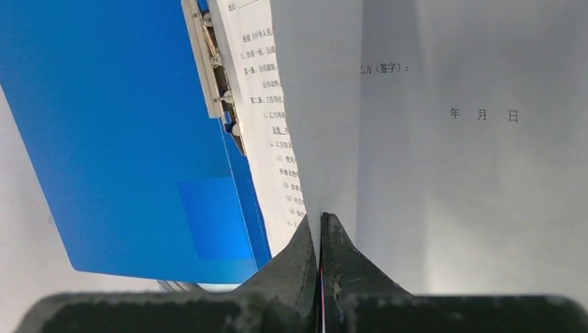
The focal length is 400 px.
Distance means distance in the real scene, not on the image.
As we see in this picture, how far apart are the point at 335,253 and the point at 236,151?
0.665 feet

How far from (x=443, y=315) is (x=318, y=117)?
0.374 feet

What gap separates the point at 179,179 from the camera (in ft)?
1.082

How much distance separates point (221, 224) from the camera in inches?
12.90

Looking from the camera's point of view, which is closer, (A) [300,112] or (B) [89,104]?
(A) [300,112]

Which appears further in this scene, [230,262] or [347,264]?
[230,262]

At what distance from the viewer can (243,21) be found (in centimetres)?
22.5

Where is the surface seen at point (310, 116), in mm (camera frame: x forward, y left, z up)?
(140, -6, 17)

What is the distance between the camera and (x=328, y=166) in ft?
0.488

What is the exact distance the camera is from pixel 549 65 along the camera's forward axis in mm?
107

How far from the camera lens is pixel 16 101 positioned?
0.382 m

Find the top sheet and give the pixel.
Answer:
[316,91]

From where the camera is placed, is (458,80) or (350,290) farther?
(458,80)

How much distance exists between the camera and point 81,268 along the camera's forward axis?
426 millimetres

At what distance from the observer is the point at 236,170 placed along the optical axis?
11.94 inches

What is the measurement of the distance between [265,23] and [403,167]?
0.104 meters

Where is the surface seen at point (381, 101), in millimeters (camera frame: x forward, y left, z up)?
(161, -36, 26)

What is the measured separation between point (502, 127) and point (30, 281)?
2.488 feet
